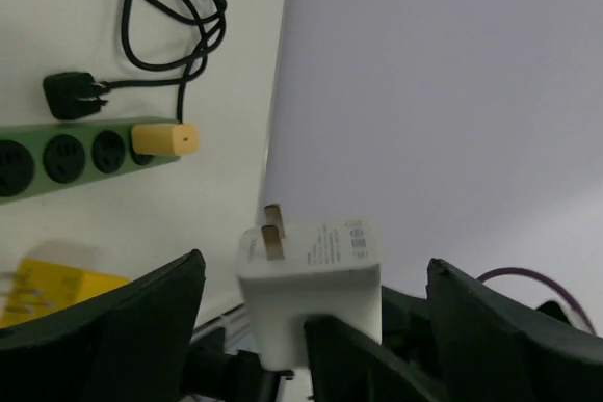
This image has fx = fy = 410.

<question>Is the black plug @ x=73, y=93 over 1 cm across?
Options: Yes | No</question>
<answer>Yes</answer>
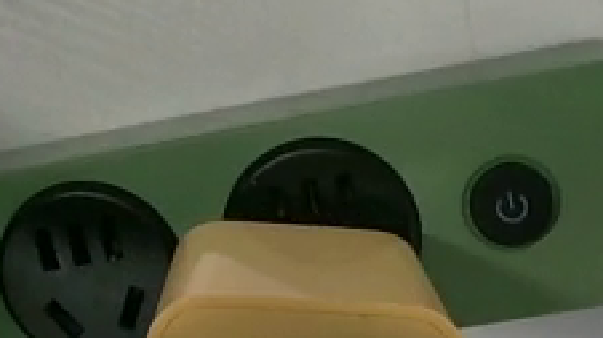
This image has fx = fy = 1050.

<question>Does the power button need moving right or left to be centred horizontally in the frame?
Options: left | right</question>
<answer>left</answer>
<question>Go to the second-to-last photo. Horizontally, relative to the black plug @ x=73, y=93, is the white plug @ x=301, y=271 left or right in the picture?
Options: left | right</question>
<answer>right</answer>
